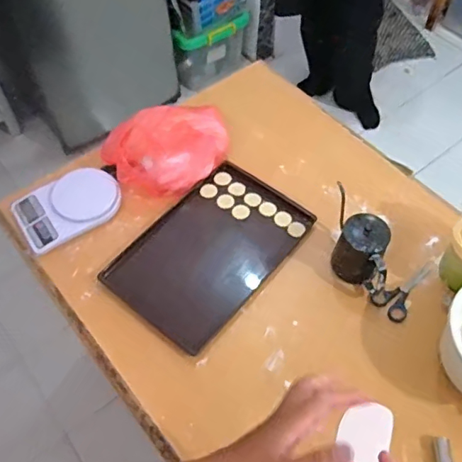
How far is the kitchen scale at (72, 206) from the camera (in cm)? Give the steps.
Opposite edges: (21, 230), (117, 181)
Physical span ≈ 21.3 cm
Span in pixels = √((117 − 21)² + (230 − 181)²) = 108 px
Focal length ≈ 500 px
Depth = focal length × physical span / span in pixels = 500 × 21.3 / 108 = 98.6 cm
